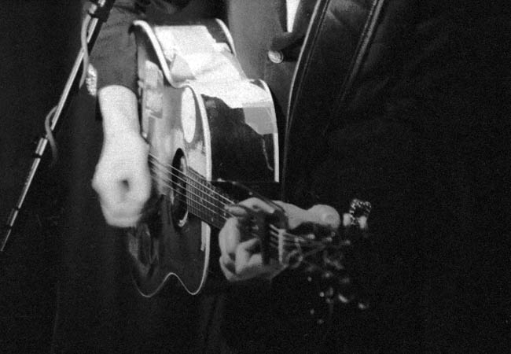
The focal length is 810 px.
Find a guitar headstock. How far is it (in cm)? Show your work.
Pixel: (329, 256)
Opposite edges: (316, 210), (343, 303)
Span in pixels = sqrt((343 - 316)**2 + (303 - 210)**2) = 97 px
Actual span ~ 10.7 cm
Depth = focal length * actual span / span in pixels = 810 * 10.7 / 97 = 89.4 cm
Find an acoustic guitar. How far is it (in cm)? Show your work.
Pixel: (211, 161)
Opposite edges: (170, 27), (324, 296)
Span in pixels = sqrt((324 - 170)**2 + (296 - 27)**2) = 310 px
Actual span ~ 40.9 cm
Depth = focal length * actual span / span in pixels = 810 * 40.9 / 310 = 106.9 cm
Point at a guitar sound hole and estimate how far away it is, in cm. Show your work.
Pixel: (178, 190)
Opposite edges: (179, 150), (179, 226)
Span in pixels = 226 - 150 = 76 px
Actual span ~ 10.3 cm
Depth = focal length * actual span / span in pixels = 810 * 10.3 / 76 = 109.8 cm
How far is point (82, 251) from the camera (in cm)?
122.8
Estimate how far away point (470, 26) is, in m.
0.88
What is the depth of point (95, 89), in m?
1.23
